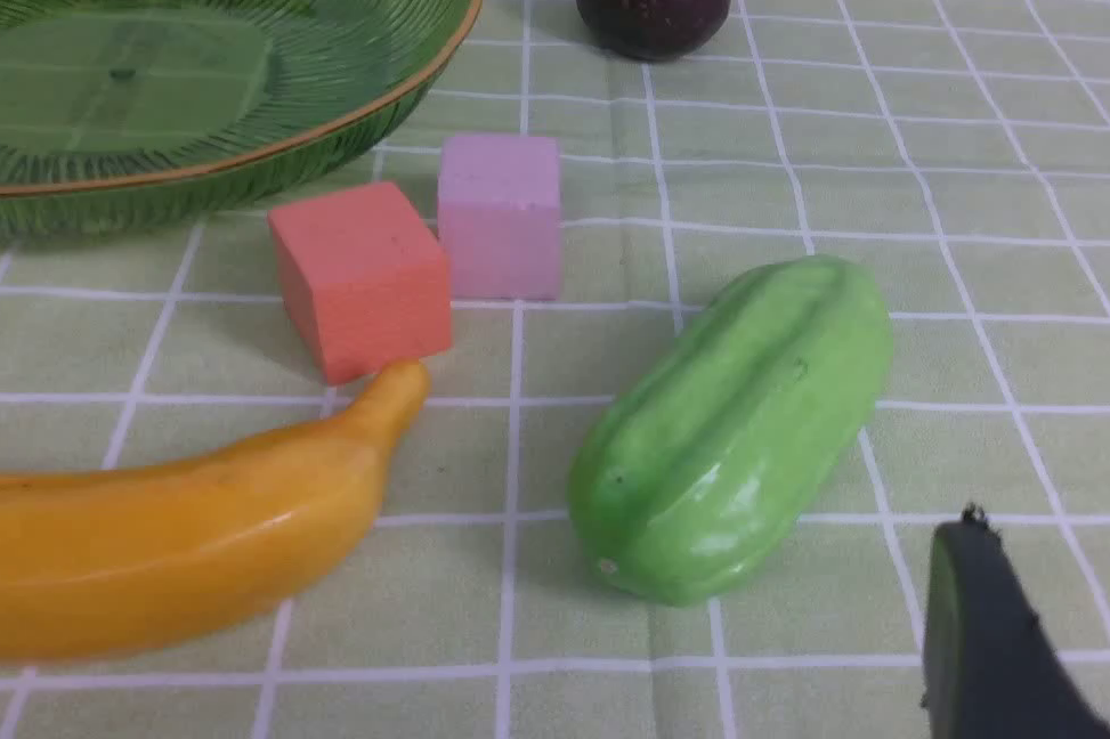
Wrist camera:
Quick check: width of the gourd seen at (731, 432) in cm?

Approx. 4.8 centimetres

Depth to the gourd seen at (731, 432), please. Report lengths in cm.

Approx. 22.4 centimetres

